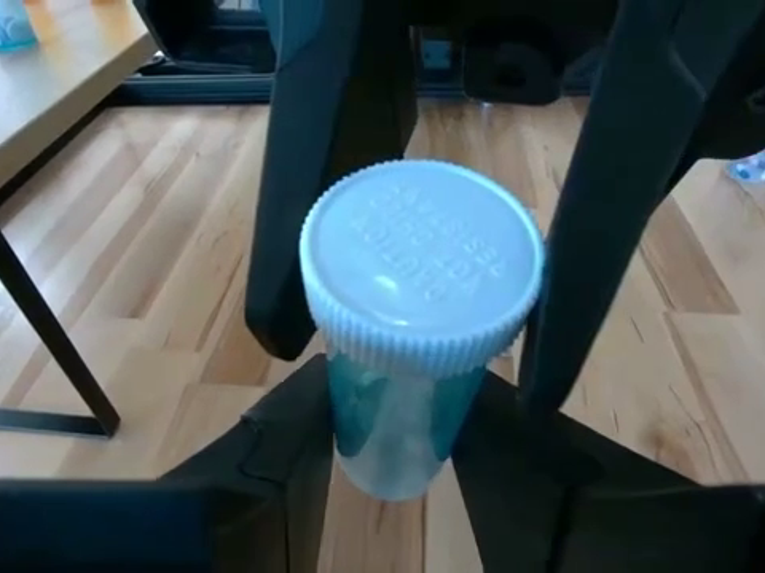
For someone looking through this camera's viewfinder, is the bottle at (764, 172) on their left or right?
right
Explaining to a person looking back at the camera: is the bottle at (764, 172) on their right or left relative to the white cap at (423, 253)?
left
